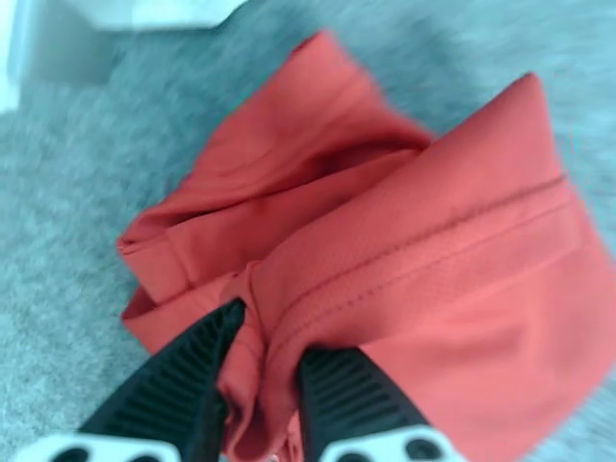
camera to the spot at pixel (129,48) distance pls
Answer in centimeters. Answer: 19.7 cm.
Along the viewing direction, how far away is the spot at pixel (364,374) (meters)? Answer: 0.094 m.
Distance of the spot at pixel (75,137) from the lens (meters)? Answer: 0.196 m.
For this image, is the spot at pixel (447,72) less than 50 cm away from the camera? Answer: Yep.
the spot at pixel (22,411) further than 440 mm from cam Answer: Nope.
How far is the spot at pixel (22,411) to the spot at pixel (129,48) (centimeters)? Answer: 16.8 cm.
